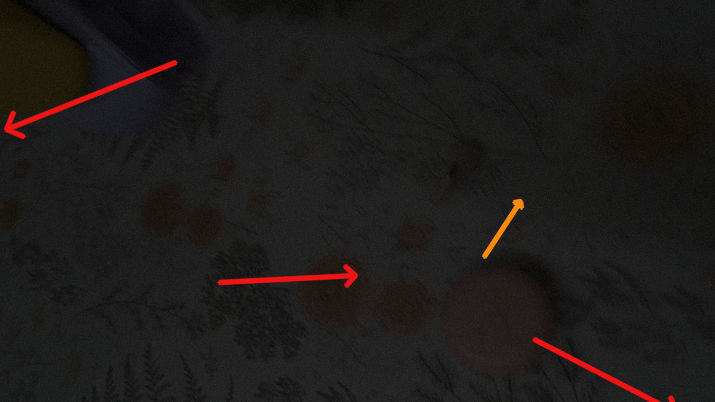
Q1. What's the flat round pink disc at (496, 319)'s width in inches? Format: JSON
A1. {"result_in": 1.9}

